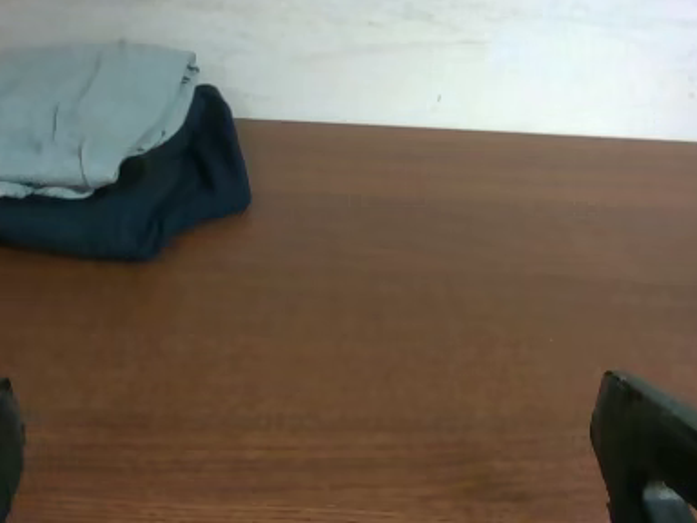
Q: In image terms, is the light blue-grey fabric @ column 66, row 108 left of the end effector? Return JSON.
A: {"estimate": true}
